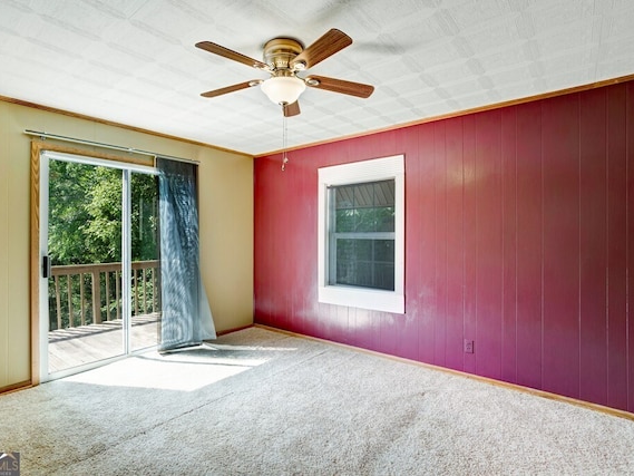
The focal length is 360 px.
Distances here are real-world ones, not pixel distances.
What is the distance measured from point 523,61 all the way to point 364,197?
6.82 ft

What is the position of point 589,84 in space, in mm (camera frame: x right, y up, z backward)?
(1991, 1123, -2697)

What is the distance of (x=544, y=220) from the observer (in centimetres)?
293

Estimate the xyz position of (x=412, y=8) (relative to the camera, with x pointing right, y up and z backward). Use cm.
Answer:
(47, 114, -180)

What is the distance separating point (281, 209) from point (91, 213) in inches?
85.3

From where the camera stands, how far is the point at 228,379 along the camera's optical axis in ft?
10.4

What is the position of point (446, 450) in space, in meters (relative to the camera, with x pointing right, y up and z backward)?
(0.77, -1.27, -2.17)

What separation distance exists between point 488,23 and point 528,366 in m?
2.56

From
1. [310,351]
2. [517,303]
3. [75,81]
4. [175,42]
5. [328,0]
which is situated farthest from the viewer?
[310,351]

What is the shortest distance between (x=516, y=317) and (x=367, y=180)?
1.94 metres

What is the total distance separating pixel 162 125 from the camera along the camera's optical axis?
3.60 meters

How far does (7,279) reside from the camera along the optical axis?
2.86 metres

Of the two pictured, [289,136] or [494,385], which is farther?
[289,136]

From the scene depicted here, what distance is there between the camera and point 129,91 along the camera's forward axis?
9.01ft

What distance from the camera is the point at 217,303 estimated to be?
458cm

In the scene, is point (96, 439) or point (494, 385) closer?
point (96, 439)

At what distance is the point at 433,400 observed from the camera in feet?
9.32

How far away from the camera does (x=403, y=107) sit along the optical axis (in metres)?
3.19

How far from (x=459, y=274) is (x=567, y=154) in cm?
127

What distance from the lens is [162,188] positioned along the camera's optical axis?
3868 millimetres

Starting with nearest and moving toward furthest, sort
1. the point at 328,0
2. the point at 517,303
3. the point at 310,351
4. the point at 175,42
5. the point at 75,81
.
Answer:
the point at 328,0, the point at 175,42, the point at 75,81, the point at 517,303, the point at 310,351

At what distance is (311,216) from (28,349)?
3033mm

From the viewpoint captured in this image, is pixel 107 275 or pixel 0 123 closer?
pixel 0 123
